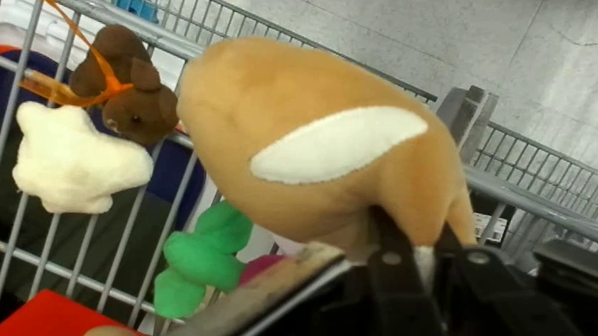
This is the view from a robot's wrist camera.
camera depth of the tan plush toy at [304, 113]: 15 centimetres.
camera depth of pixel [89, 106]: 26 centimetres.
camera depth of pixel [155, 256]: 30 centimetres.
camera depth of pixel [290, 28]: 98 centimetres.
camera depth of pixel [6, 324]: 26 centimetres.
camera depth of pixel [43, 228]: 32 centimetres.
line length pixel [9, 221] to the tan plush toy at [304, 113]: 25 centimetres.
